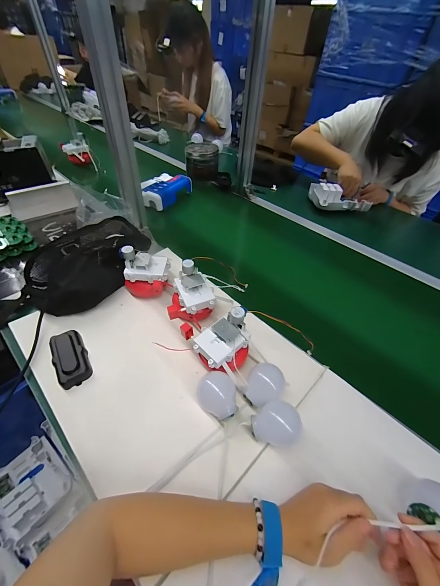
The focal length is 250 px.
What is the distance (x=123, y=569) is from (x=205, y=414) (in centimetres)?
18.4

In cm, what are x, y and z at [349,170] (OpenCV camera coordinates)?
(45.3, -43.2, 87.9)

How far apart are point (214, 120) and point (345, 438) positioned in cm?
173.0

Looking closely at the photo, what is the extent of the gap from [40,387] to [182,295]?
0.935ft

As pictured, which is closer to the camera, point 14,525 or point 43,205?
point 14,525

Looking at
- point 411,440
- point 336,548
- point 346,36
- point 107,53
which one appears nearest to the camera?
point 336,548

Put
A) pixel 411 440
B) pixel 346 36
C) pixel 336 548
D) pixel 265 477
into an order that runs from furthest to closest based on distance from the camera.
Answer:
1. pixel 346 36
2. pixel 411 440
3. pixel 265 477
4. pixel 336 548

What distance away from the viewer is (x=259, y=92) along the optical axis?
725 millimetres

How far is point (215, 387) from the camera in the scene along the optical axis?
38.2 cm

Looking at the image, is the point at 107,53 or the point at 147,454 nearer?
the point at 147,454

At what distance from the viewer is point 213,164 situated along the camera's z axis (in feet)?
3.19

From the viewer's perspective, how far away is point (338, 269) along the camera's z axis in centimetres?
88.4

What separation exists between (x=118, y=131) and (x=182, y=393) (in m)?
0.54

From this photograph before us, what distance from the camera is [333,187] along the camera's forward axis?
88.1 centimetres

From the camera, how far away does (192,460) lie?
0.36 m

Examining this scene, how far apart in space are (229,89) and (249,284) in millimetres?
1153

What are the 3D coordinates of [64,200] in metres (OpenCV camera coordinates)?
(-0.517, -0.309, 0.832)

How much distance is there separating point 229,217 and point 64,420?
0.84 meters

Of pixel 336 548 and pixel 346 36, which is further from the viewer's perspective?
pixel 346 36

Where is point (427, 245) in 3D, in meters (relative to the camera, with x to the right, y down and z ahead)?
(0.922, -0.211, 1.115)

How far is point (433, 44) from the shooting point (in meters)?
1.30

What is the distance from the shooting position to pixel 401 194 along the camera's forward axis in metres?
0.98

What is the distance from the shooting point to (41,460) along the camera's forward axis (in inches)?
25.91
